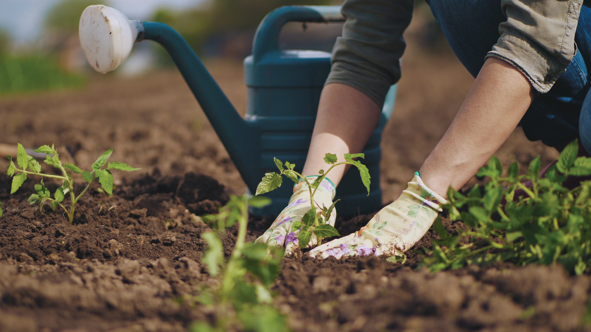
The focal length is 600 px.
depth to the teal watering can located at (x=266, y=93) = 107.2 centimetres
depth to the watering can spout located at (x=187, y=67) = 101.6 centimetres
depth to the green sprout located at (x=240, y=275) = 65.1 centimetres
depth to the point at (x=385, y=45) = 97.9 centimetres
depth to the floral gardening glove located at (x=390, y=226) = 81.8 centimetres
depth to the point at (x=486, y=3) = 87.2 centimetres
